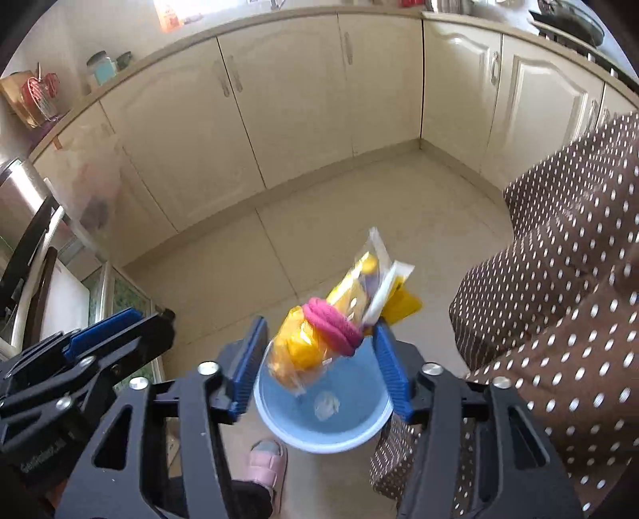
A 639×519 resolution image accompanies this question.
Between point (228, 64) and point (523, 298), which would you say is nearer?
point (523, 298)

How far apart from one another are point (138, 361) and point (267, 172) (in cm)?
94.1

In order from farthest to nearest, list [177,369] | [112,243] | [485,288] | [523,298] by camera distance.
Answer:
[112,243], [177,369], [485,288], [523,298]

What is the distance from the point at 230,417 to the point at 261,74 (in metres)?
0.881

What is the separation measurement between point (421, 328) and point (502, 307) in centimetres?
50.6

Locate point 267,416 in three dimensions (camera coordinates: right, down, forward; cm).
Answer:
(-8.3, 25.8, 34.2)

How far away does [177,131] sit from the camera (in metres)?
0.640

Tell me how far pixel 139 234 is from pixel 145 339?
3.274 feet

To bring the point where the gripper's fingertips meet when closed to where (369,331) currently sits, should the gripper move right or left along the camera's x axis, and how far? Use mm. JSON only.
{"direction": "right", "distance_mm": 24}

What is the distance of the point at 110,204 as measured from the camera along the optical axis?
1.923 feet

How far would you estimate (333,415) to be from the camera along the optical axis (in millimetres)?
497

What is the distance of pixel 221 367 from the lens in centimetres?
8.0

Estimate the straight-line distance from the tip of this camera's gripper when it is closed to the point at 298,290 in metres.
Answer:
0.650

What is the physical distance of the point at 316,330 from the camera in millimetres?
111

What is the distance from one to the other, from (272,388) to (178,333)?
19.67 inches

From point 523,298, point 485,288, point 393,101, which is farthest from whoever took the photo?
point 393,101

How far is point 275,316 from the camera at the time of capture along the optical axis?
72.9 centimetres

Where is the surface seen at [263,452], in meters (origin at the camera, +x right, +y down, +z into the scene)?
(-0.131, 0.458, 0.448)

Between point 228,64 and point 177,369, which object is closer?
point 228,64

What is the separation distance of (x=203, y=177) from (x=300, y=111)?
0.435 m

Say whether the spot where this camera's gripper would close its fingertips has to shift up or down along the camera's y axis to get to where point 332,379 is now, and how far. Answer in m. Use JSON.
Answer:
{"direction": "down", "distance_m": 0.252}

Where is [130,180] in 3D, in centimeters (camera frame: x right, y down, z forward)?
(-67.4, -28.9, 66.2)

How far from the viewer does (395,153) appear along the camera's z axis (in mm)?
1129

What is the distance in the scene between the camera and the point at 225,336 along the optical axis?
710 mm

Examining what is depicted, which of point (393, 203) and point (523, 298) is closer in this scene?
point (523, 298)

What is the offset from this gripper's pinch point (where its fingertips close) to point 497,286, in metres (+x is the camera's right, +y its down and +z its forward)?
(0.170, -0.012, 0.060)

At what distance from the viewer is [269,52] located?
57.1 centimetres
